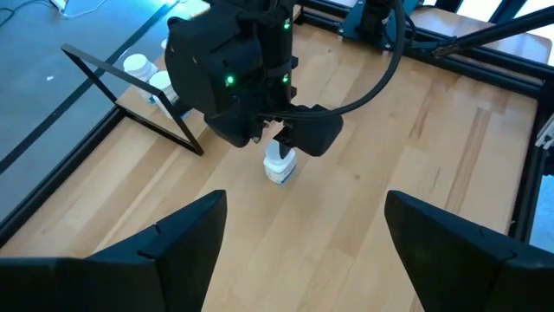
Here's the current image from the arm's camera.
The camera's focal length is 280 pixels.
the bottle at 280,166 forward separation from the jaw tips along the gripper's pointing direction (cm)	30.7
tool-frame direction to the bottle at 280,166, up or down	down
